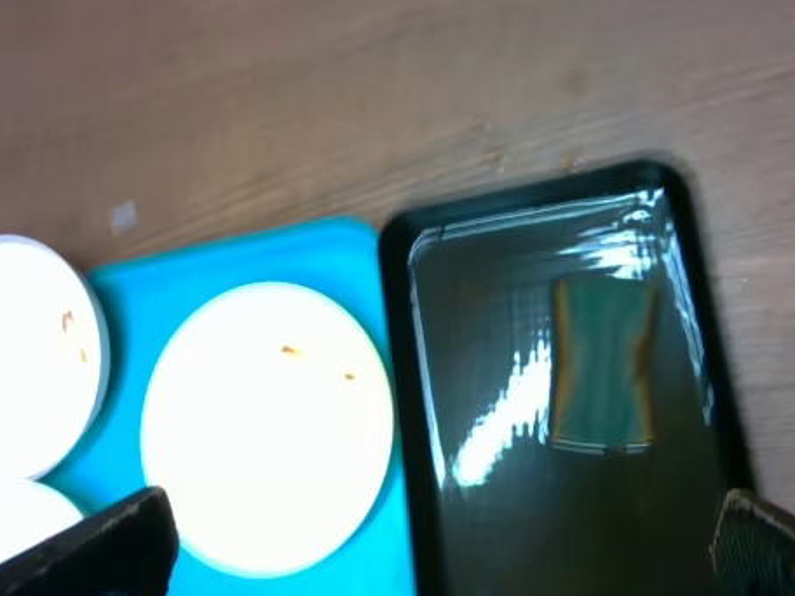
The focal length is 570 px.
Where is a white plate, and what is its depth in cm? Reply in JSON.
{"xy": [267, 412], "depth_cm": 39.2}
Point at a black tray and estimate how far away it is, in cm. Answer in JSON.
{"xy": [562, 532], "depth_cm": 33.2}
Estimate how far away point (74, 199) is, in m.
0.475
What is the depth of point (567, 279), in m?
0.349
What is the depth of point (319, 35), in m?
0.436
